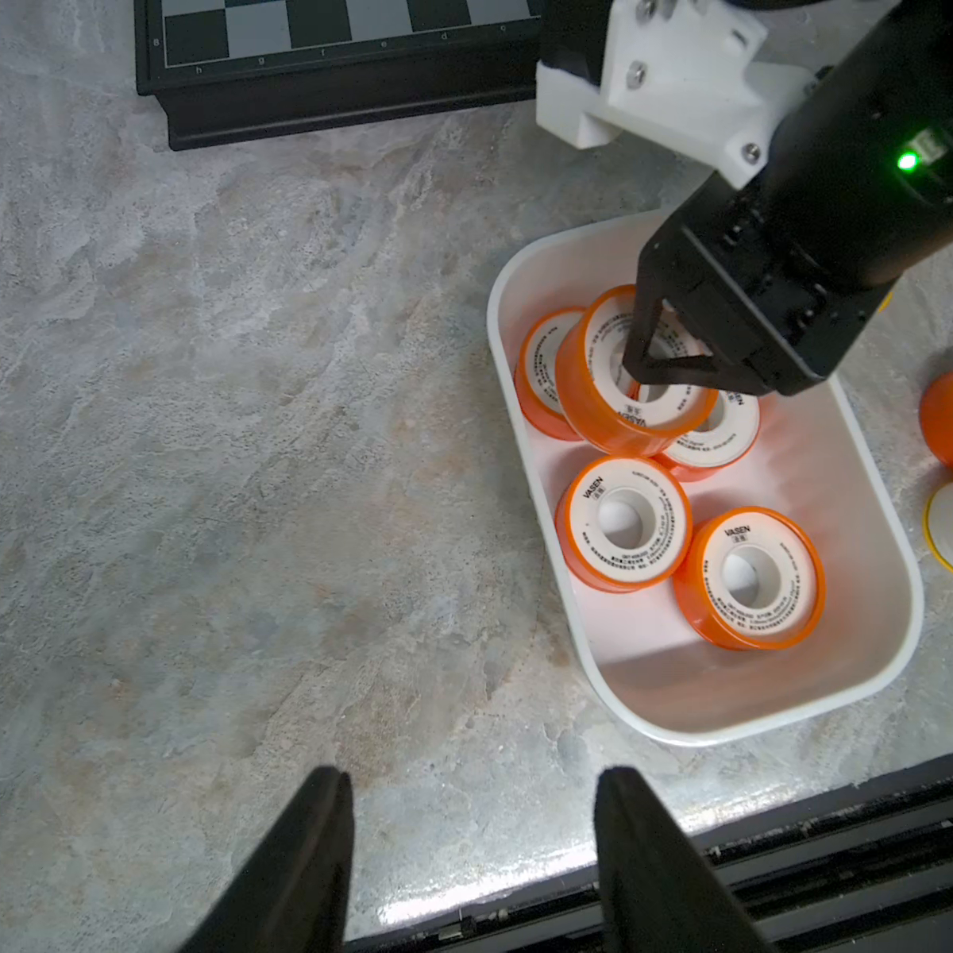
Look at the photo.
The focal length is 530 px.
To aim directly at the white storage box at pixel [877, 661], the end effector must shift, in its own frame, down.
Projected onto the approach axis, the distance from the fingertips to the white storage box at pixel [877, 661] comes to 12.0 cm.
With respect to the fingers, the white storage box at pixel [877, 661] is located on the right.
